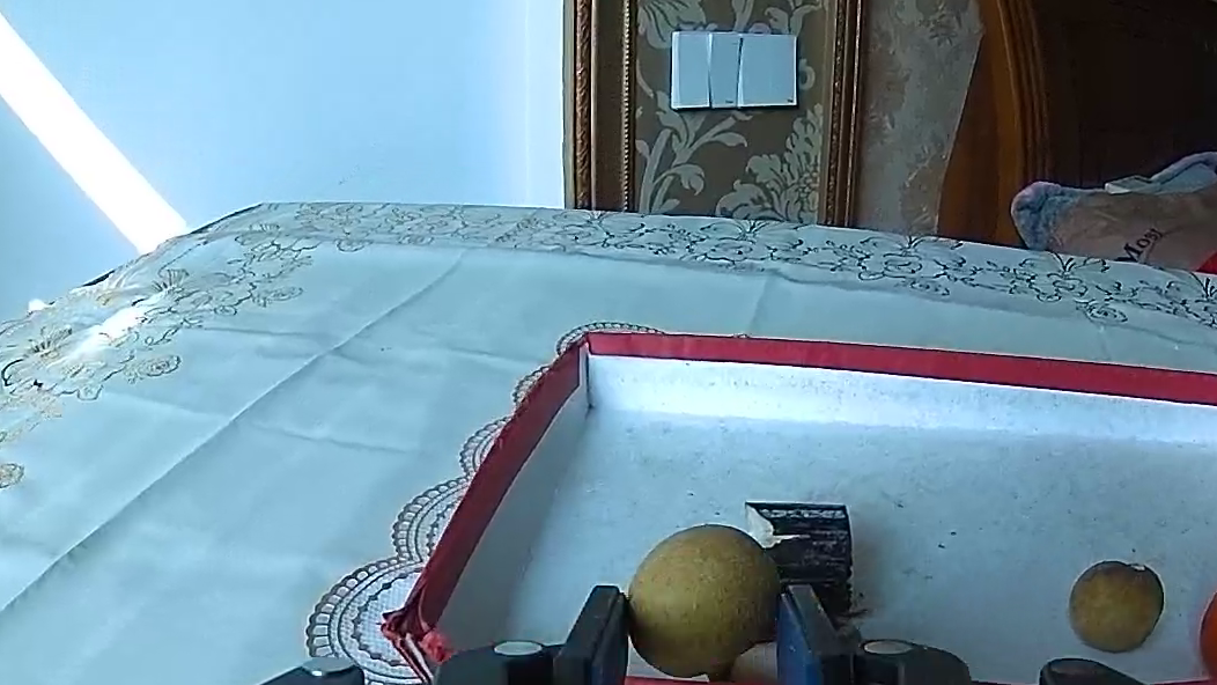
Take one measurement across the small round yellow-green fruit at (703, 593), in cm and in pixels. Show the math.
Actual size ≈ 2.6 cm
Edges: (703, 525), (703, 674)
Apparent size = 674 - 525 = 149 px
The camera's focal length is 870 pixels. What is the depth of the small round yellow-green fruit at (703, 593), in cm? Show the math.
Depth = focal length * actual size / apparent size = 870 * 2.6 / 149 = 15.2 cm
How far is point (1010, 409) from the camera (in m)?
0.356
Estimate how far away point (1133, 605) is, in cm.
22.7
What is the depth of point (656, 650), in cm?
14.4
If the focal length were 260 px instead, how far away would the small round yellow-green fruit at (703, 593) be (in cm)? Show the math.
Depth = focal length * actual size / apparent size = 260 * 2.6 / 149 = 4.5 cm
